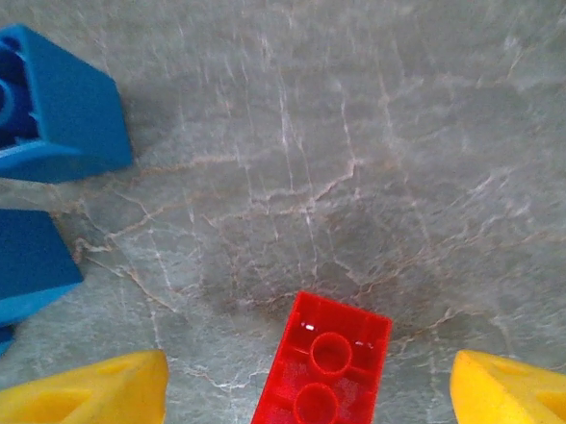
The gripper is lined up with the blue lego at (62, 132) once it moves 68mm left and 51mm up.
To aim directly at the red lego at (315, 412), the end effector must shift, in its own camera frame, down.
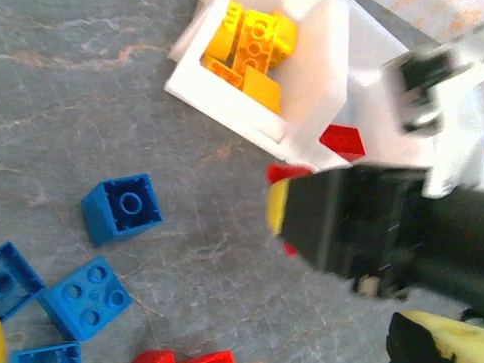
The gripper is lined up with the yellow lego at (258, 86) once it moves 55mm right and 3mm up.
